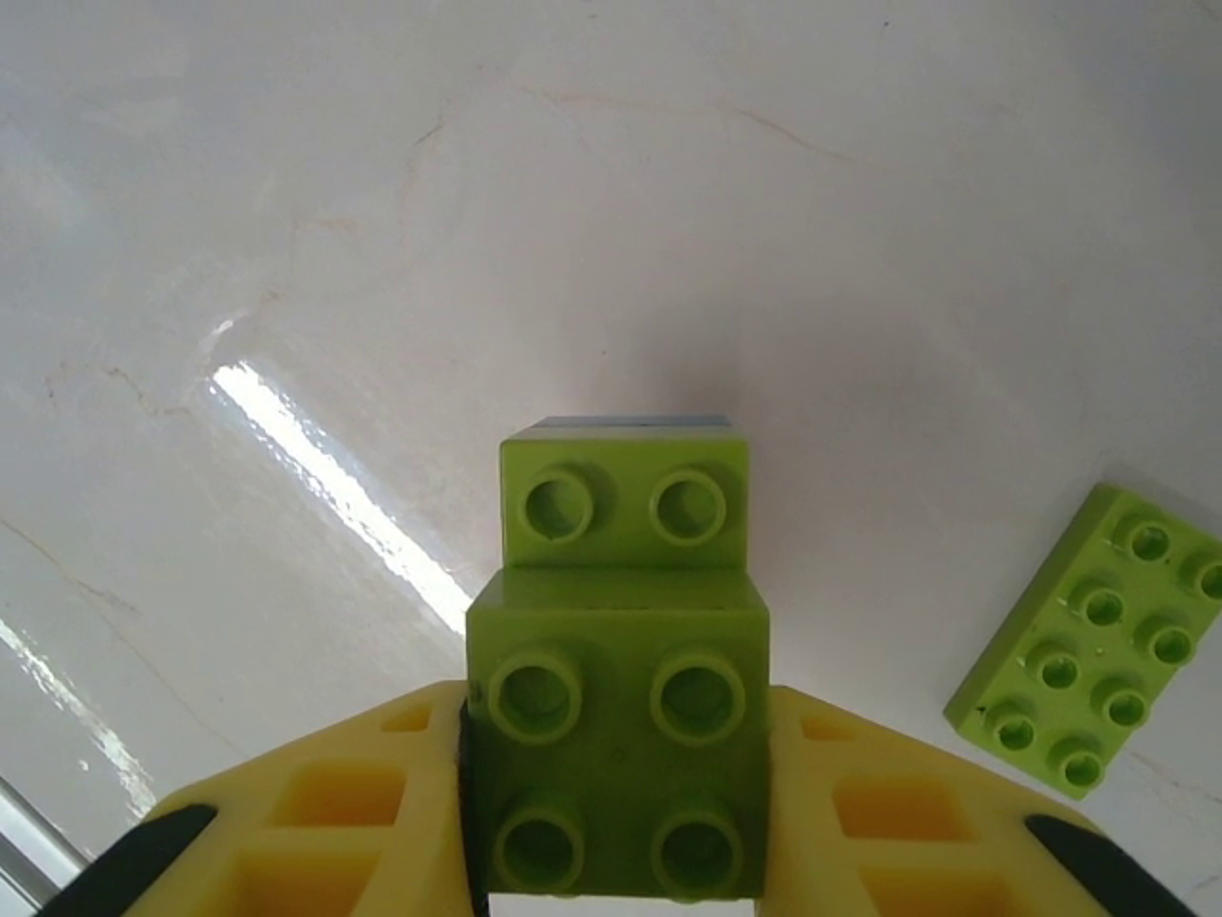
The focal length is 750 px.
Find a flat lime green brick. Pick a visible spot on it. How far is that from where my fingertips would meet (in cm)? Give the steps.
Where the fingertips would meet: at (618, 727), depth: about 9.4 cm
Flat lime green brick: at (1085, 640), depth: about 16.0 cm
Forward = object depth - fingertip depth = 16.0 - 9.4 = 6.6 cm
Right of the fingertips: about 10.1 cm
Down from the fingertips: about 0.6 cm
Straight-line distance = sqrt(forward^2 + right^2 + down^2) = sqrt(6.6^2 + 10.1^2 + 0.6^2) = 12.1 cm
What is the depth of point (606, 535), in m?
0.091
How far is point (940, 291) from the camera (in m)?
0.161
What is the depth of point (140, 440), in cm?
18.1
